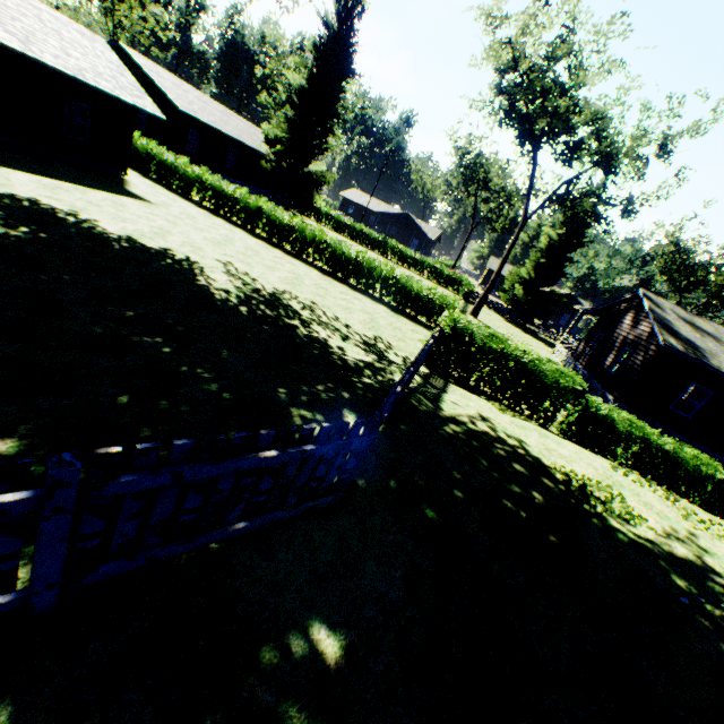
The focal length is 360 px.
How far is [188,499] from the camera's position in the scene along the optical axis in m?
2.52

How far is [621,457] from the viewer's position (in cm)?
1176

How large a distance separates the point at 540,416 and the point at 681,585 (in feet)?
29.8

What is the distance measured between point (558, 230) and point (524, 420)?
3484 centimetres

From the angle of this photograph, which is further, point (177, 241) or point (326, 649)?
point (177, 241)

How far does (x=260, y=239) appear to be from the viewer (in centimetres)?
2105

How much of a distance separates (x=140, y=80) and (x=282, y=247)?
1908 cm

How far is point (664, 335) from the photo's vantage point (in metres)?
16.8

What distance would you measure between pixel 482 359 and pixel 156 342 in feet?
33.6

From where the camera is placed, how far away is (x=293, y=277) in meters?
16.5

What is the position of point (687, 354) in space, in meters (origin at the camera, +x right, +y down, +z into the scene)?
(14.29, -0.32, 15.91)

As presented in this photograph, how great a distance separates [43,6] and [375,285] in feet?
67.9

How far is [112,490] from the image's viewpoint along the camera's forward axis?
6.68ft

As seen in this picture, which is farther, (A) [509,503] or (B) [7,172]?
(B) [7,172]

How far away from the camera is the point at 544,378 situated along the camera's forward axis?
1199 cm

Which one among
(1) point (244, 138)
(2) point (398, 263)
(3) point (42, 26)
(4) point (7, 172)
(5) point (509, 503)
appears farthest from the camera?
(2) point (398, 263)

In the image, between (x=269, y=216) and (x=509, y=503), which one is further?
(x=269, y=216)

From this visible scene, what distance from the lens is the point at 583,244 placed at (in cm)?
3788

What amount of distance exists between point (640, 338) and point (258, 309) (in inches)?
782

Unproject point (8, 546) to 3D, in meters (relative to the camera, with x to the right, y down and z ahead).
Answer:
(-1.85, 0.97, 1.89)

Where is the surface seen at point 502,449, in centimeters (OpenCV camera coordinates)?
(268, 167, 689)

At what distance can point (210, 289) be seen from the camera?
1098cm

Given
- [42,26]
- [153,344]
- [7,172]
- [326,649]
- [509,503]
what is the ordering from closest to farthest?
[326,649]
[509,503]
[153,344]
[7,172]
[42,26]
